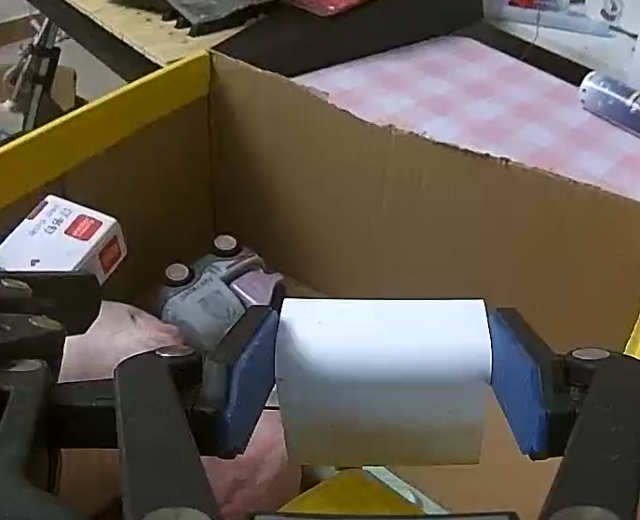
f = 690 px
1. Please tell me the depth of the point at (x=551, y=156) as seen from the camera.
507 millimetres
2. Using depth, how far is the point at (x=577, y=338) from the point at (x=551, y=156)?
251 millimetres
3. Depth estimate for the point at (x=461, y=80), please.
601 millimetres
